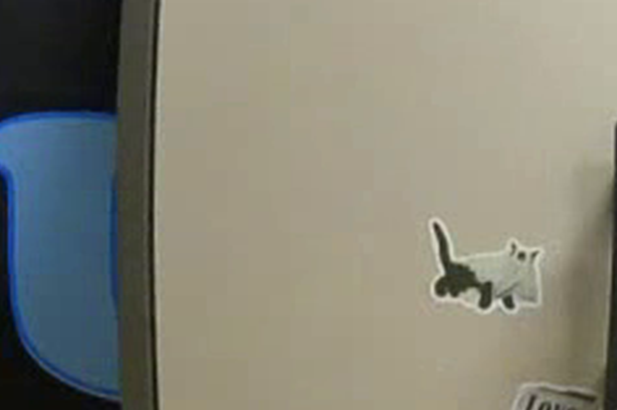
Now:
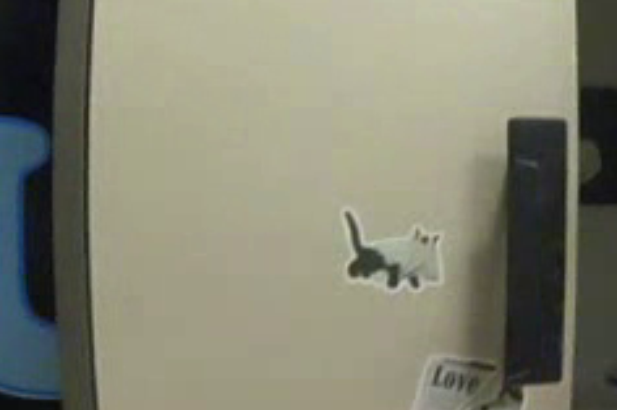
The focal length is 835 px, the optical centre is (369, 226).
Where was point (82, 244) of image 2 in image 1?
[144, 241]
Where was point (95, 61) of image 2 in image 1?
[160, 50]
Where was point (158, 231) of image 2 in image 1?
[228, 237]
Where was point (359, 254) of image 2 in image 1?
[448, 270]
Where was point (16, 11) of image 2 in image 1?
[112, 5]
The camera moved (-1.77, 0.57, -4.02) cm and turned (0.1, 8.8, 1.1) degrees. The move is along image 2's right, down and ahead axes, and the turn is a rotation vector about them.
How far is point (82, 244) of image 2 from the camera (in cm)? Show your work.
Match in image 1: (144, 241)
Lens distortion: too large to triangulate
Depth by eye ≈ 40.0 cm
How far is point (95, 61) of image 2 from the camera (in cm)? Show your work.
Match in image 1: (160, 50)
Lens distortion: too large to triangulate
Depth by eye ≈ 39.7 cm
